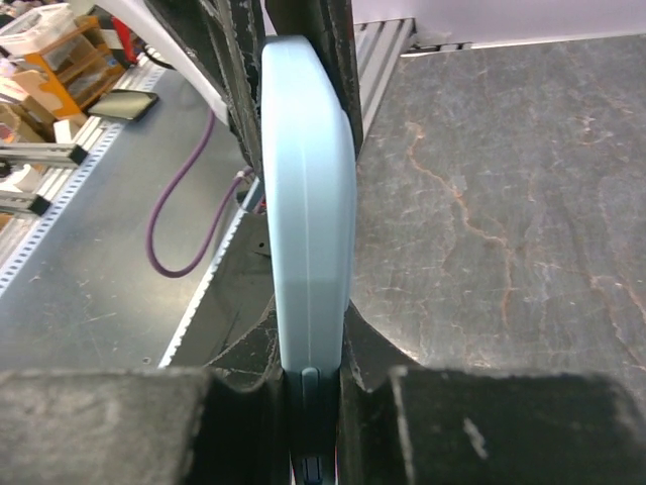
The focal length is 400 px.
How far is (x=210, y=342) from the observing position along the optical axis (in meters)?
0.402

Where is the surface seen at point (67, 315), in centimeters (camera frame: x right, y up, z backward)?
(-32.3, -9.2, -49.6)

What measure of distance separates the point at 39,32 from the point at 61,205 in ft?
6.304

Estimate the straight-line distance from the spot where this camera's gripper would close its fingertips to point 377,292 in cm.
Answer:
23.1

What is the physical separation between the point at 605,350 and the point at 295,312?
0.311 m

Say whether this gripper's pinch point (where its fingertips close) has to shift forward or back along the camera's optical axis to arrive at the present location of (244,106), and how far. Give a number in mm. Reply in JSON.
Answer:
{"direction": "back", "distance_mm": 51}

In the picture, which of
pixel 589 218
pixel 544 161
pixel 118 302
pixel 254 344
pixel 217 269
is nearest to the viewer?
pixel 254 344

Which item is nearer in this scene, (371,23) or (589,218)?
(589,218)

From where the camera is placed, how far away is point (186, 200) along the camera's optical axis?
1.760ft

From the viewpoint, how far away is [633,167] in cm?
34.8

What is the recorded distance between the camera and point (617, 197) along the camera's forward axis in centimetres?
33.9

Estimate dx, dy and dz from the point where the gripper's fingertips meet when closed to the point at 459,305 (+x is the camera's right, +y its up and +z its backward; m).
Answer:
(0.121, -0.033, -0.190)

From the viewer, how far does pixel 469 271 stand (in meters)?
0.351

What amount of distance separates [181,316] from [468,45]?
0.502 meters

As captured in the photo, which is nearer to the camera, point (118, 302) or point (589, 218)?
point (589, 218)

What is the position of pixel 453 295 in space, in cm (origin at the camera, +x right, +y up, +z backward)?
(11.6, -4.6, -34.5)

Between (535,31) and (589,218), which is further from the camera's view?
(535,31)

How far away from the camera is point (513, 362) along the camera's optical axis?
302 mm

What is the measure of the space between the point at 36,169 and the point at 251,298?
0.593 m

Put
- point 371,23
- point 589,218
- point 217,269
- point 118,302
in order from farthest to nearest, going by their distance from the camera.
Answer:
point 371,23
point 118,302
point 217,269
point 589,218

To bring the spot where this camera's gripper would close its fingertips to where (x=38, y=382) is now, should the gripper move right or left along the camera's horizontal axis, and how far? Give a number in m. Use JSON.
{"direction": "left", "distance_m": 0.023}

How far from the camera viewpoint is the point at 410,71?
51.7 cm

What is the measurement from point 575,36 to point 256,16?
521 mm

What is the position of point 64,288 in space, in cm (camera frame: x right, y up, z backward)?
(-34.6, -6.1, -52.7)

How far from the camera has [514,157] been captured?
15.56 inches

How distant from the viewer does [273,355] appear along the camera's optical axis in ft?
0.284

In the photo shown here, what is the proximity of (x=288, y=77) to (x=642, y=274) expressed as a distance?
351 mm
